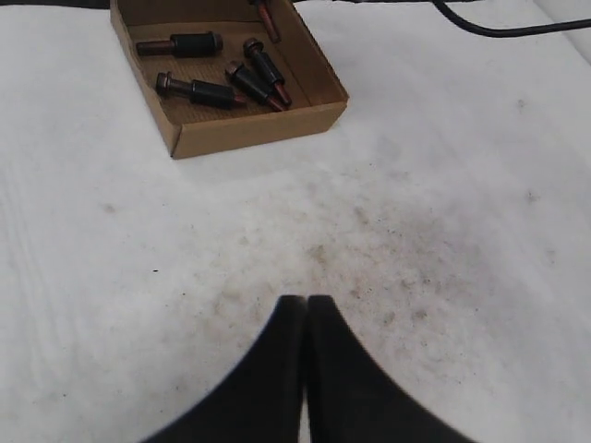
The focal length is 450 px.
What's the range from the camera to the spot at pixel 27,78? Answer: 336 millimetres
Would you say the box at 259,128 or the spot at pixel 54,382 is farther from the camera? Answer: The box at 259,128
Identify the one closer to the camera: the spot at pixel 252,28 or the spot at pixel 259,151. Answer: The spot at pixel 259,151
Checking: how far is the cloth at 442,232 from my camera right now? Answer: 411 millimetres
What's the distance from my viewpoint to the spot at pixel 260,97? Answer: 401 millimetres
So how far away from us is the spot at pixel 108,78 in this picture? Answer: 363 millimetres
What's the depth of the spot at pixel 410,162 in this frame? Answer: 444 millimetres
